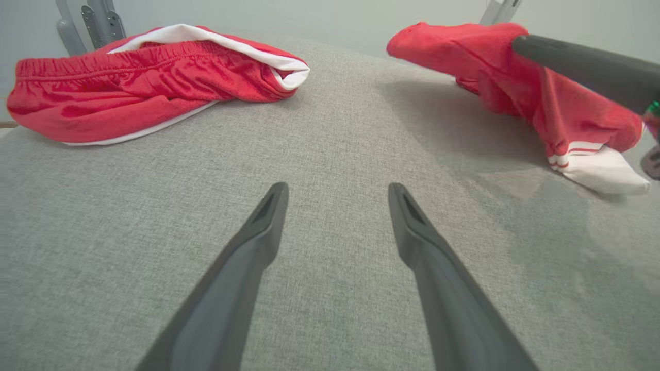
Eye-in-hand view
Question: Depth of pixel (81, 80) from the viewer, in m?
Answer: I'd estimate 0.183 m.

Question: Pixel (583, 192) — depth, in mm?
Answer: Roughly 242 mm from the viewpoint.

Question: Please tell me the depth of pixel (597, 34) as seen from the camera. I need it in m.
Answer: Maybe 0.614 m.

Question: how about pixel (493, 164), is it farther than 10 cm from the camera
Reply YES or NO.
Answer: YES

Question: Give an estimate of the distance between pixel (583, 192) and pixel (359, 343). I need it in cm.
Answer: I get 27.4 cm.

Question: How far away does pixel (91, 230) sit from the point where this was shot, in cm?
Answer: The depth is 14.2 cm.

